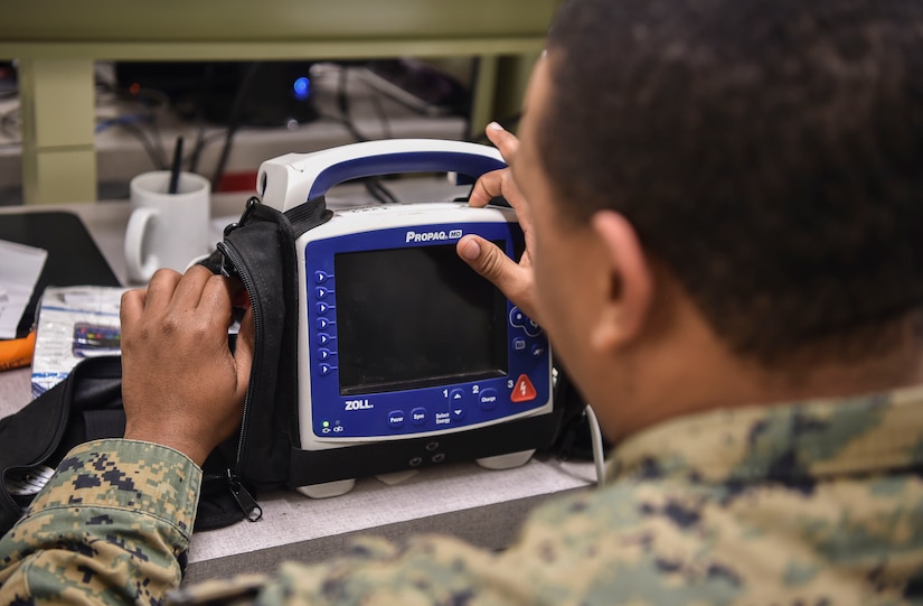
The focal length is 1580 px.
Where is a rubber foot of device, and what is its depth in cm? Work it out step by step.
Location: (327, 488)
Opposite edges: (298, 491), (355, 484)
Size in pixels = sqrt((355 - 298)**2 + (491 - 484)**2) = 57 px
Actual size ~ 4.0 cm
Distance from the camera = focal length * actual size / size in pixels = 1580 * 4.0 / 57 = 110.9 cm
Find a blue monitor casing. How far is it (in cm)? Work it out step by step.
Location: (406, 328)
Opposite edges: (366, 143), (440, 463)
Size in pixels = sqrt((440 - 366)**2 + (463 - 143)**2) = 328 px
Actual size ~ 22.8 cm
Distance from the camera = focal length * actual size / size in pixels = 1580 * 22.8 / 328 = 109.8 cm
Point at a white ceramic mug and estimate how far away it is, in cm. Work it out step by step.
Location: (166, 223)
Opposite edges: (142, 281), (187, 173)
Size in pixels = sqrt((187 - 142)**2 + (281 - 173)**2) = 117 px
Actual size ~ 10.3 cm
Distance from the camera = focal length * actual size / size in pixels = 1580 * 10.3 / 117 = 139.1 cm
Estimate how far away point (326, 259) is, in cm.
106.9
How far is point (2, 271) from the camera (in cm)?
133.3
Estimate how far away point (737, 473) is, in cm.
77.9
